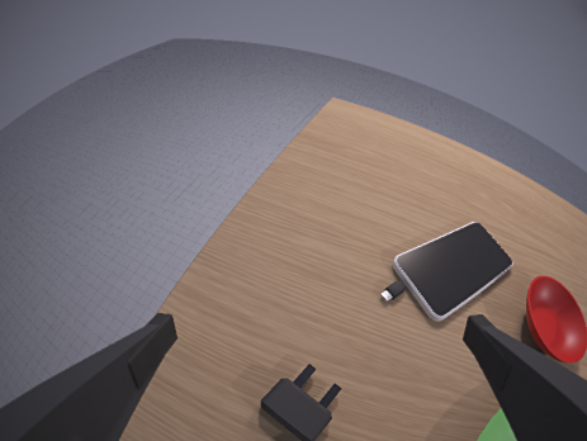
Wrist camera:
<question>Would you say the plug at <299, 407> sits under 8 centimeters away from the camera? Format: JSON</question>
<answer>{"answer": false}</answer>
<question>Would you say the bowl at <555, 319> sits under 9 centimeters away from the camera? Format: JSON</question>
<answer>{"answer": false}</answer>
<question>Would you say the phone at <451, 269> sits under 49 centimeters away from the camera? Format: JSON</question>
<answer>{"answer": true}</answer>
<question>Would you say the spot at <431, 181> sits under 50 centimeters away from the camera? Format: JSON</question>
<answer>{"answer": true}</answer>
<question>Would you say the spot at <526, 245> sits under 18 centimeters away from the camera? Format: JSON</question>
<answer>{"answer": false}</answer>
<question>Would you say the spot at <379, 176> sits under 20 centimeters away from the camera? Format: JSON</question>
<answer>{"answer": false}</answer>
